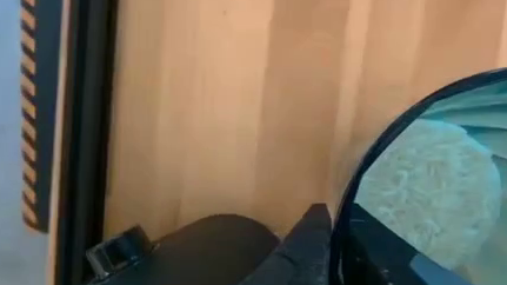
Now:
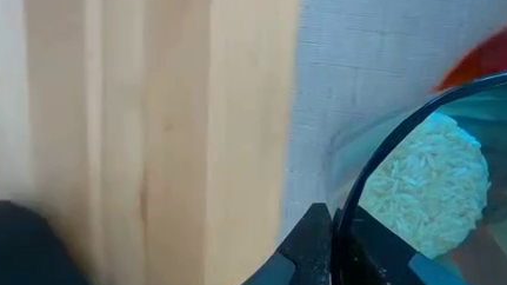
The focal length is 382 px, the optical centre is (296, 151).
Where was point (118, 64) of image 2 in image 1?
[385, 56]
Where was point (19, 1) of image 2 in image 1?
out of view
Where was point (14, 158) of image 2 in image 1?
[234, 163]
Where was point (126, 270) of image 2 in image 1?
out of view
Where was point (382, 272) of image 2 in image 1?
on the gripper
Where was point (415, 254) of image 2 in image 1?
on the gripper
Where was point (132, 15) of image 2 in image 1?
[410, 2]
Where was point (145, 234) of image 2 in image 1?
hidden
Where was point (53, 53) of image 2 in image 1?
[304, 40]
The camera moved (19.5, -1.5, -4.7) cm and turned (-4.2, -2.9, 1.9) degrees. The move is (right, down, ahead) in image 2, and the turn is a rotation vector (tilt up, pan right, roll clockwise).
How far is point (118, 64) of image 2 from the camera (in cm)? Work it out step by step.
In image 1: (385, 56)
Lens distortion: small
With the camera's turn undone = (385, 56) rotated by (4.2, 2.9, -1.9) degrees = (404, 21)
Parallax in x = 404 - 118 = 286 px
Pixels from centre = 404 - 296 = 108 px
Depth = (focal length * move right - pixels from centre * move ahead) / parallax = (382 * 19.5 - 108 * (-4.7)) / 286 = (7449 - (-507.6)) / 286 = 7956.6 / 286 = 27.8 cm
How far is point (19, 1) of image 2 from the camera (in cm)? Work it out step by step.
In image 1: out of view, so can't triangulate
Depth by eye: about 27.7 cm
